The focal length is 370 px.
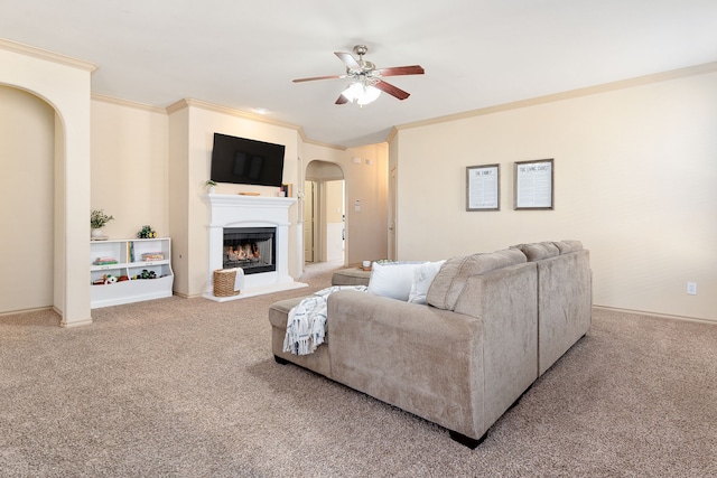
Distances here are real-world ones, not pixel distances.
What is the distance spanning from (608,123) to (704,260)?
167cm

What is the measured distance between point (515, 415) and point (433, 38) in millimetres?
2836

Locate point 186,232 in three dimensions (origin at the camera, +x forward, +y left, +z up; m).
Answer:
(4.77, 2.20, 0.09)

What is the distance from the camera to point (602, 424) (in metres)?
1.85

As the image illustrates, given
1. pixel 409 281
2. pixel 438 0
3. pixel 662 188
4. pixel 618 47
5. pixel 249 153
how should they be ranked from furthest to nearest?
pixel 249 153, pixel 662 188, pixel 618 47, pixel 438 0, pixel 409 281

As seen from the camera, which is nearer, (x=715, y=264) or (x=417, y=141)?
(x=715, y=264)

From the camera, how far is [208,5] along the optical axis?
2615mm

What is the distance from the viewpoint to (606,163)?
413 cm

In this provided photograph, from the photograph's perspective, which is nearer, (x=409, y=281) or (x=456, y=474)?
(x=456, y=474)

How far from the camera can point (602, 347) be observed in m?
2.96

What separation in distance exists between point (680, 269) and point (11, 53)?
21.5 feet

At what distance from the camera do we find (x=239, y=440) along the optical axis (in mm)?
1713

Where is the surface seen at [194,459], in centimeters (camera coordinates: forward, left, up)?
(158, 70, -93)

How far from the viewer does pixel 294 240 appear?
6035 millimetres

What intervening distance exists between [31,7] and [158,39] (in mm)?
804

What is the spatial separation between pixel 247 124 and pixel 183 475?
473 centimetres

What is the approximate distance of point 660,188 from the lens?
385 cm

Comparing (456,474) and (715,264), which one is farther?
(715,264)

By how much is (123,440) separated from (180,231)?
355cm

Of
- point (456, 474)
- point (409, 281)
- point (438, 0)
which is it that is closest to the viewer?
point (456, 474)

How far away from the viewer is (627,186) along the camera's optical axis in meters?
4.02

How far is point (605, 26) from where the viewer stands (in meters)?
2.88

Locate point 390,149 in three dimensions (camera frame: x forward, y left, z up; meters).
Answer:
(6.48, -0.56, 1.56)
